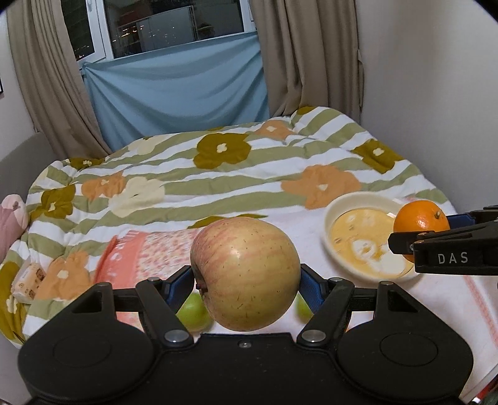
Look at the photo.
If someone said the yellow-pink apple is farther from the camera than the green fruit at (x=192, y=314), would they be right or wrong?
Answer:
wrong
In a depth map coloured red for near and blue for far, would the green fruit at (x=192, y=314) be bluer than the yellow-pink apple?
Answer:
yes
